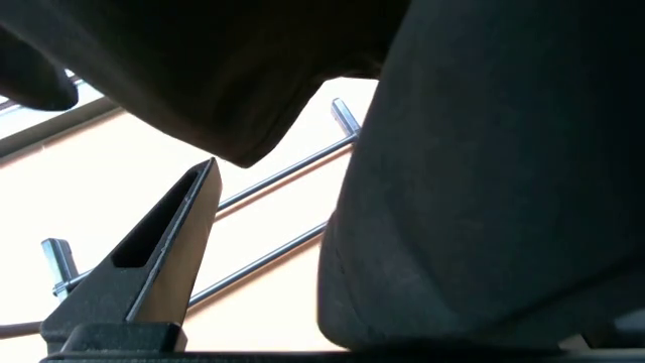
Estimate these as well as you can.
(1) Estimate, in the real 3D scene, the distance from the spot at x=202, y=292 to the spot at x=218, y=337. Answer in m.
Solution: A straight line from the spot at x=202, y=292 to the spot at x=218, y=337 would be 0.108 m long.
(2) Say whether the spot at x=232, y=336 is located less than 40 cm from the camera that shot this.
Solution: No.
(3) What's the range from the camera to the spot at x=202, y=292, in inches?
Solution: The camera is separated from the spot at x=202, y=292 by 30.7 in.
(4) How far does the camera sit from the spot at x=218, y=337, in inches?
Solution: The range from the camera to the spot at x=218, y=337 is 29.4 in.
